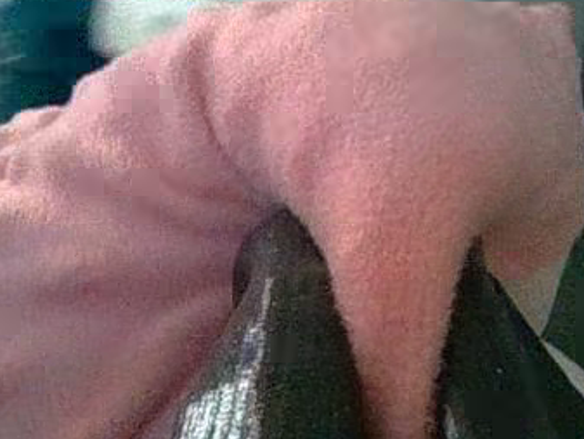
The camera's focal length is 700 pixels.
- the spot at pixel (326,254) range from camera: 0.074 meters
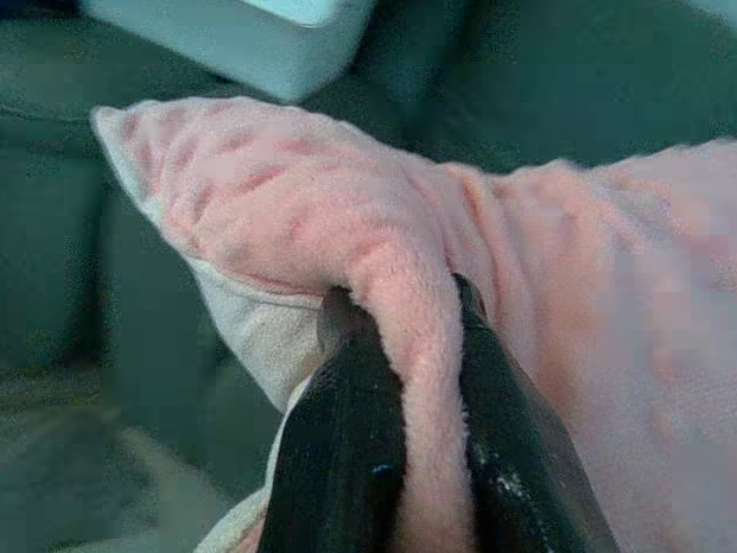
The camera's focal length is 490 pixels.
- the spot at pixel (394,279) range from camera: 0.070 meters
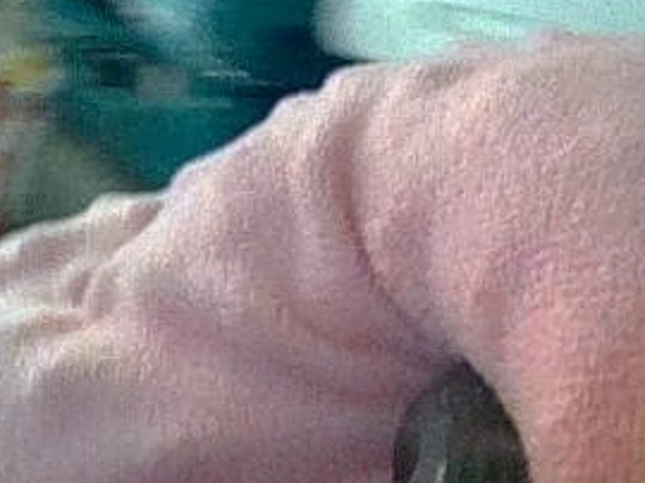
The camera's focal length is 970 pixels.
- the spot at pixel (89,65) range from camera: 1.129 meters
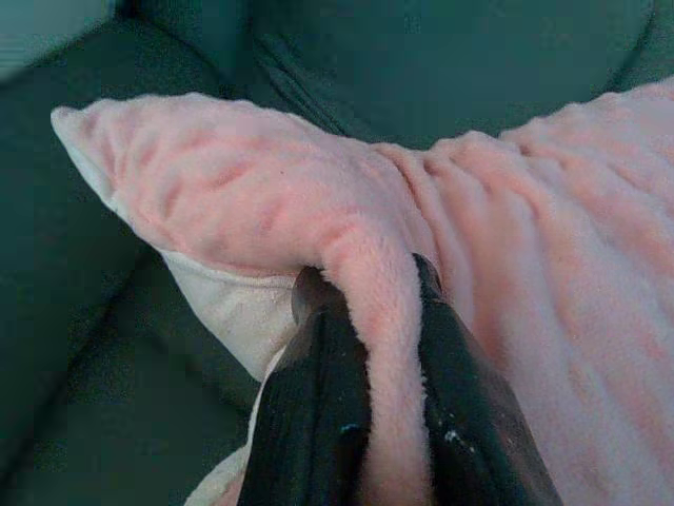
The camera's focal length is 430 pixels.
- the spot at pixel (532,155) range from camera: 0.163 meters
